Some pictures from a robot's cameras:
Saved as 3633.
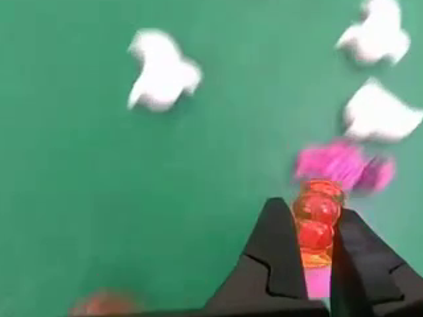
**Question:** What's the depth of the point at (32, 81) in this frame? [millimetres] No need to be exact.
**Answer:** About 175mm from the camera.

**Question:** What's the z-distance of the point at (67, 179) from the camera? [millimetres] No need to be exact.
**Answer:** About 166mm.

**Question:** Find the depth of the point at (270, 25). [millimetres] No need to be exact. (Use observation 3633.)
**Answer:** Roughly 176mm.

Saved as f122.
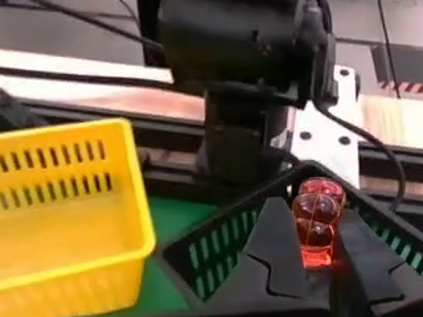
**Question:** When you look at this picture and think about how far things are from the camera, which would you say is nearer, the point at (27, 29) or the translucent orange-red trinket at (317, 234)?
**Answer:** Looks like the translucent orange-red trinket at (317, 234).

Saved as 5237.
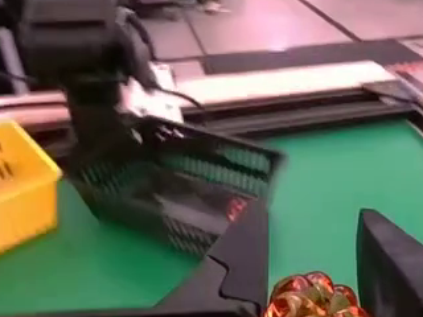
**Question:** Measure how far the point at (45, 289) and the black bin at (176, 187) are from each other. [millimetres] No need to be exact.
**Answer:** They're about 141mm apart.

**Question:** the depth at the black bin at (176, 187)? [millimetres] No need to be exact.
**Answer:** Roughly 421mm.

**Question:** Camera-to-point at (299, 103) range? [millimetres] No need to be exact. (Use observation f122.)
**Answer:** Looks like 254mm.

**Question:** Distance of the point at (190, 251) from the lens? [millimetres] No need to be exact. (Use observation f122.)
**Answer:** Somewhere near 224mm.

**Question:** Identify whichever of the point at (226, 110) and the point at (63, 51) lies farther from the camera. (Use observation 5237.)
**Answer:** The point at (226, 110) is the farther one.

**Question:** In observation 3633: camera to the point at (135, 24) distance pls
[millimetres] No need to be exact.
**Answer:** Looks like 178mm.

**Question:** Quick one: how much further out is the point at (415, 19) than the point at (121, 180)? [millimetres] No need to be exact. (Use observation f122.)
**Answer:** Estimated 2522mm.

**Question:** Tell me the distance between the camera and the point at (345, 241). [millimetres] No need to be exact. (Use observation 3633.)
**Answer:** It's about 83mm away.

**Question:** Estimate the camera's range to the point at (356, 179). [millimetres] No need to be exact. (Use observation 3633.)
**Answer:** 154mm.

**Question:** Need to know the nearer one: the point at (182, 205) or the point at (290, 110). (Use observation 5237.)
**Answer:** It looks like the point at (182, 205) is nearer.

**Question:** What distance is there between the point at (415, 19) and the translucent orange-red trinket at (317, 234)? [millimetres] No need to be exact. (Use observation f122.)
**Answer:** Best guess: 3229mm.

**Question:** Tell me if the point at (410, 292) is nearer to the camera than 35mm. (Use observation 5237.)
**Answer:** No

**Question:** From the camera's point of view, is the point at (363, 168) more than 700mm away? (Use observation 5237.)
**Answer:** No

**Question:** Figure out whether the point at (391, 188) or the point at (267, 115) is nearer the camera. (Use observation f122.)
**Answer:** The point at (267, 115), it seems.

